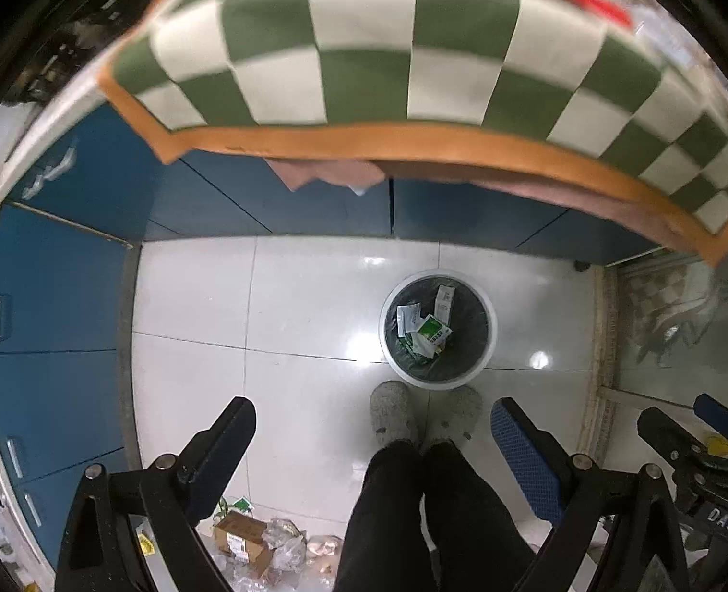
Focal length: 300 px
Depth to pixel (271, 81), please.
(A) 3.8 inches (B) 7.8 inches
(B) 7.8 inches
Report the point-to-point distance between pixel (271, 81) and pixel (520, 199).
(A) 18.3 inches (B) 8.8 inches
(A) 18.3 inches
How far into the scene is pixel (614, 304), counting from the camera?
(A) 12.2 inches (B) 19.5 inches (C) 50.1 inches (D) 31.3 inches
(D) 31.3 inches
